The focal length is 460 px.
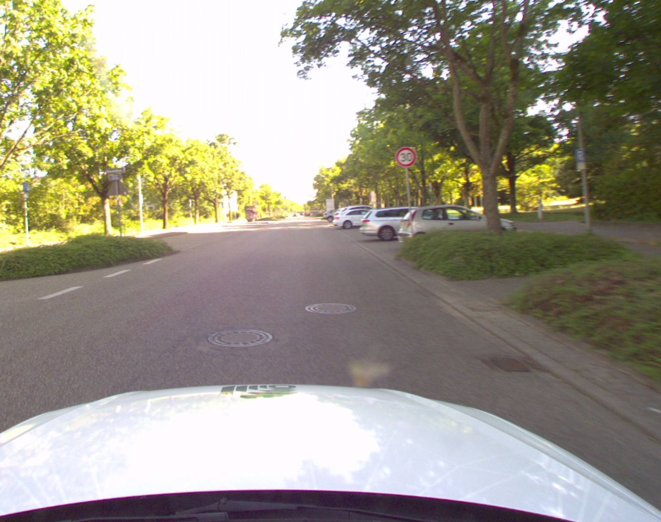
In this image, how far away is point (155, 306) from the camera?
7.42 meters

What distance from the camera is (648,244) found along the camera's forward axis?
1310 centimetres

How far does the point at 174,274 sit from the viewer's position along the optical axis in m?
11.5

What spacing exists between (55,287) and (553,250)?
1086 centimetres

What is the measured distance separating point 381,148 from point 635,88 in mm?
19886

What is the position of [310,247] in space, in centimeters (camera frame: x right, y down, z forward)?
(-99, -59, 1913)

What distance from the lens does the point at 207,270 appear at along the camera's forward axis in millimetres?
12100

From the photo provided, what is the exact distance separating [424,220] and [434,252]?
5389 millimetres

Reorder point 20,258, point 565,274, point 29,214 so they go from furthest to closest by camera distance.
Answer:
point 29,214 > point 20,258 > point 565,274

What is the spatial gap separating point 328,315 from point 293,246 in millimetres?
12856

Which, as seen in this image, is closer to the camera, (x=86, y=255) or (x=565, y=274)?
(x=565, y=274)

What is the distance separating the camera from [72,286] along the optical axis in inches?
387

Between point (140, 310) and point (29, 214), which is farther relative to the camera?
point (29, 214)

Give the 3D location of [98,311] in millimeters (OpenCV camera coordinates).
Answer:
(-3825, 830, 7118)

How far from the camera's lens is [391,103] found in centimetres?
1399

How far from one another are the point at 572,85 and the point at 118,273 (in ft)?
44.2

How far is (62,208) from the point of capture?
99.7 ft

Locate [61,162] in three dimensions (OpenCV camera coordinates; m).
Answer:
(-15.51, -5.49, 23.80)

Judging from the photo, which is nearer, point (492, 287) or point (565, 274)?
point (565, 274)

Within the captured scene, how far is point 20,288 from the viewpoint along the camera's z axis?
10039 mm

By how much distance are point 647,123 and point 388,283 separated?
1482cm

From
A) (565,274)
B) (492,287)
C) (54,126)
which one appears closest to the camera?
(565,274)

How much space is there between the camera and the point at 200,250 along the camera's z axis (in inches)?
748
